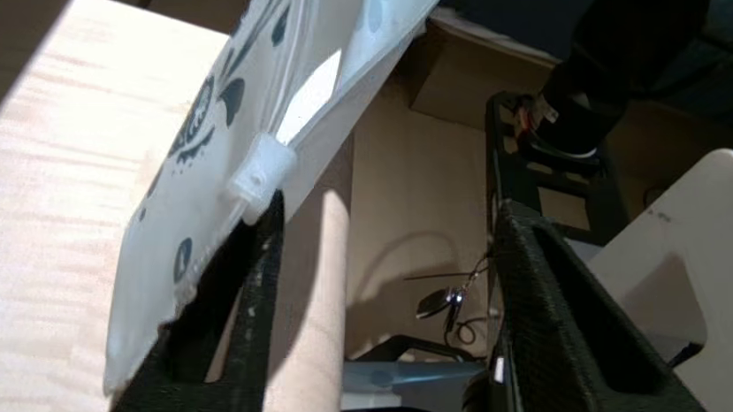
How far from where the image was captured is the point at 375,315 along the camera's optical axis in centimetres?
125.6

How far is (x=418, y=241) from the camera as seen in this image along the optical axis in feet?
4.723

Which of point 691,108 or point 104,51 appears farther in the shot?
point 691,108

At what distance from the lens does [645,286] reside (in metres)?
0.360

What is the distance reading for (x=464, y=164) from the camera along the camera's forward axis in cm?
169.3

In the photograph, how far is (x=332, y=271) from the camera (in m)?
0.327

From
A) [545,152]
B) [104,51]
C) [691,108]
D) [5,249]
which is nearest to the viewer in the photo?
[5,249]

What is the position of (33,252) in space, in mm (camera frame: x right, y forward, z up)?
(-160, 266, -22)

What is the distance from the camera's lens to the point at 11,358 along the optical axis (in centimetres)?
23.4

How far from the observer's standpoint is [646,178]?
195.5 cm

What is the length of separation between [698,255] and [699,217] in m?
0.021

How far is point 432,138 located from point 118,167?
56.96 inches

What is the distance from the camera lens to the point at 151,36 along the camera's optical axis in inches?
15.39

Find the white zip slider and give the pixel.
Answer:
(260, 171)

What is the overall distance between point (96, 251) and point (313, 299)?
11.3cm

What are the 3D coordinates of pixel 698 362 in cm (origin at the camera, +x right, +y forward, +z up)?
(17.1, 29.7, -8.1)

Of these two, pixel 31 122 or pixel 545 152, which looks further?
pixel 545 152

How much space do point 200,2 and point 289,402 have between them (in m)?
1.683
